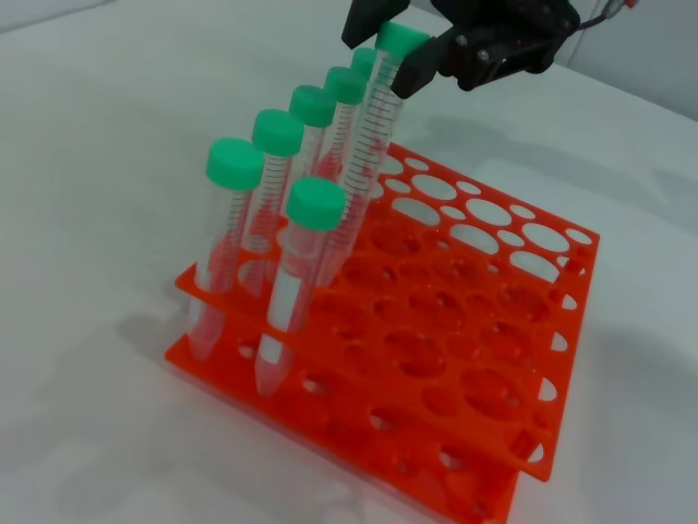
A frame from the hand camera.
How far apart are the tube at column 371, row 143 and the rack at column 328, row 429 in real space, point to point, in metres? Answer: 0.131 metres.
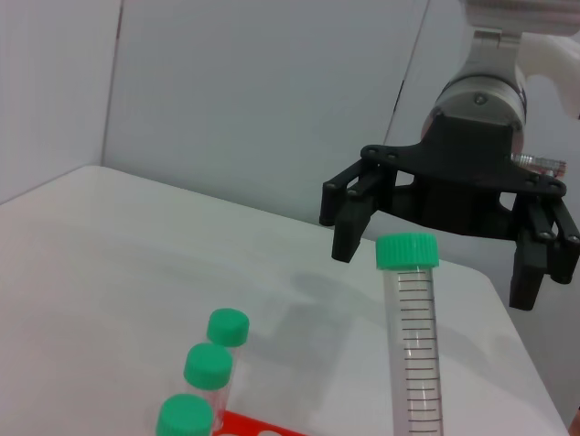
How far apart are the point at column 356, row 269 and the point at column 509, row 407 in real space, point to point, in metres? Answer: 0.248 metres.
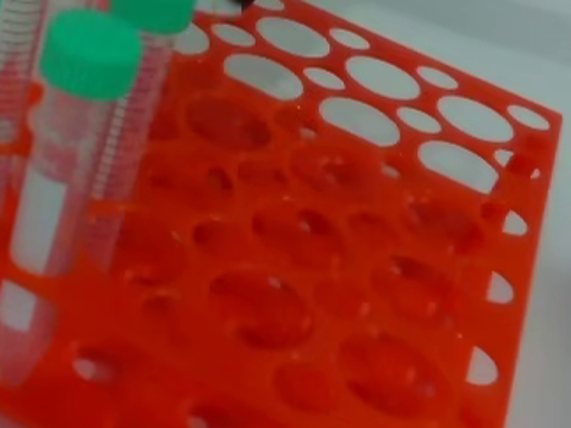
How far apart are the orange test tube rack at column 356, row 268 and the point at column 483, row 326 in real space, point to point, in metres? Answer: 0.038 metres.
